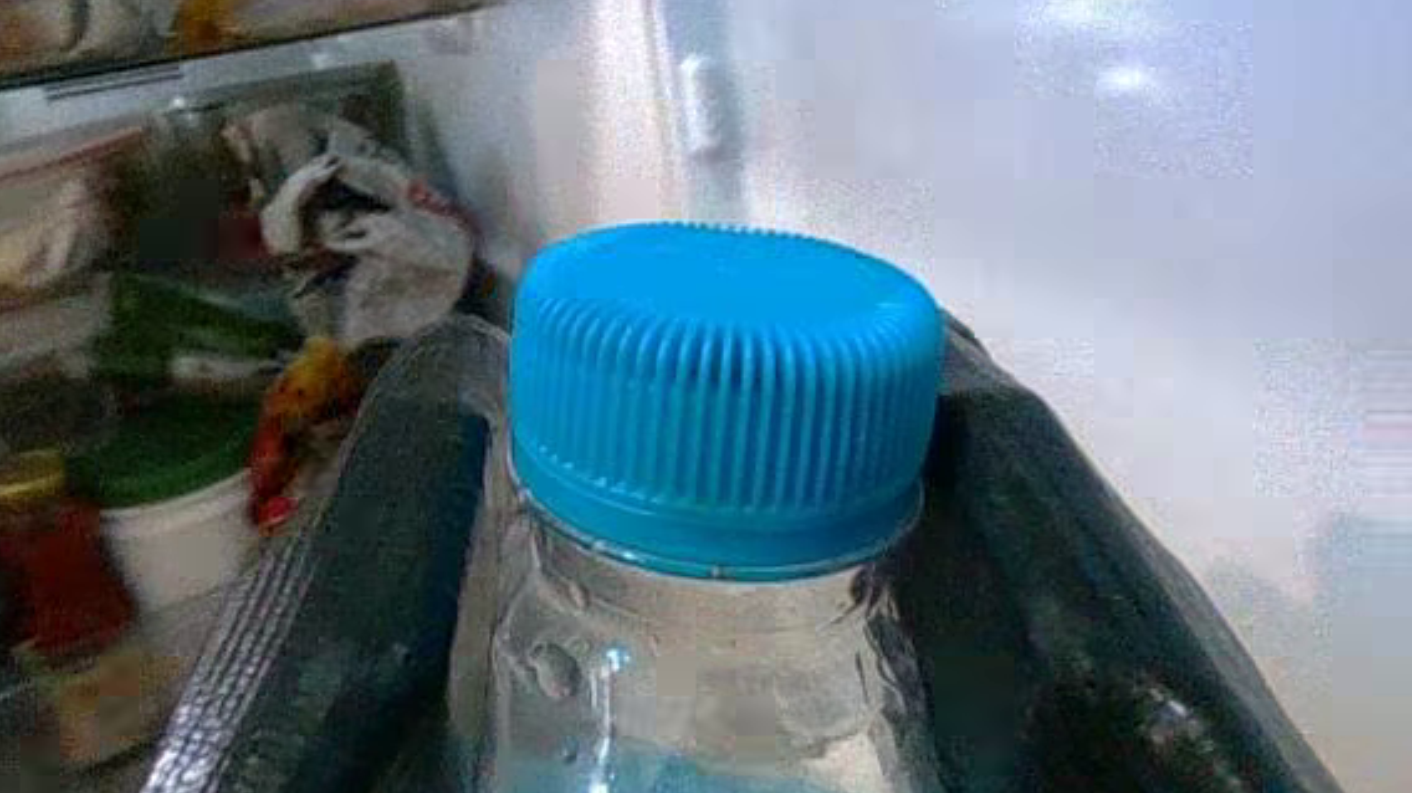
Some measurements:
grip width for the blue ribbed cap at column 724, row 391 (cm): 2.9
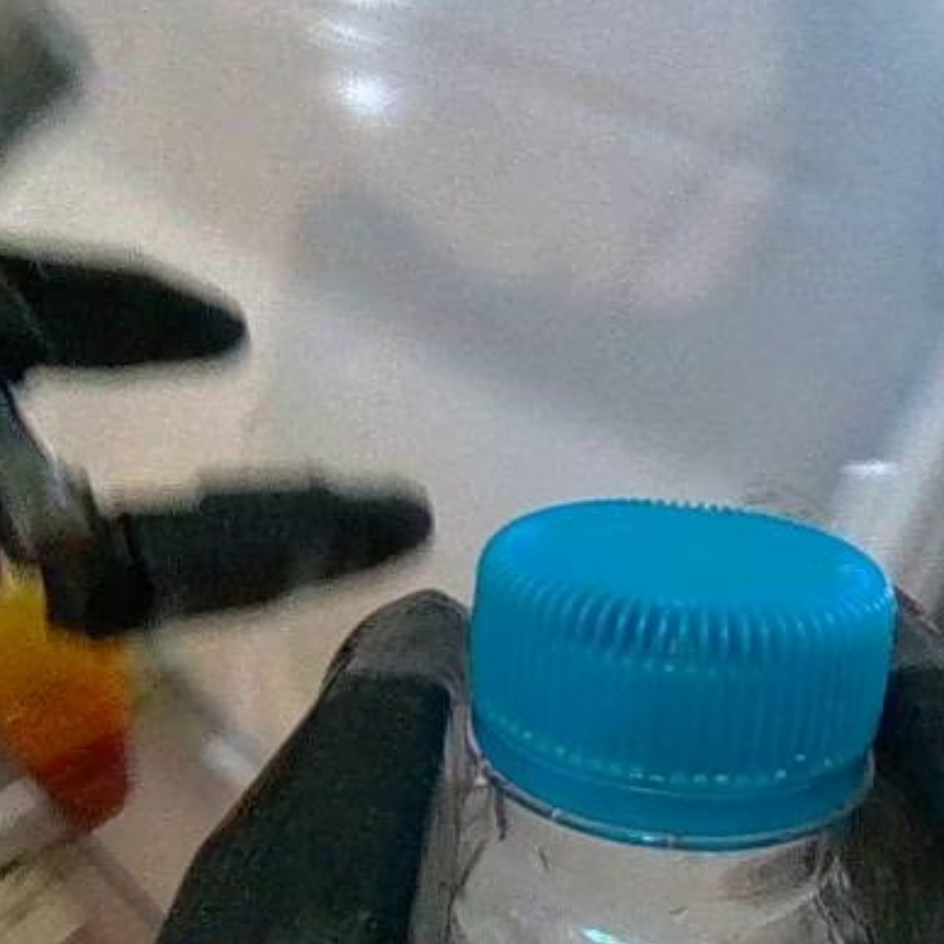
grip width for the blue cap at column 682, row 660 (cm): 2.9
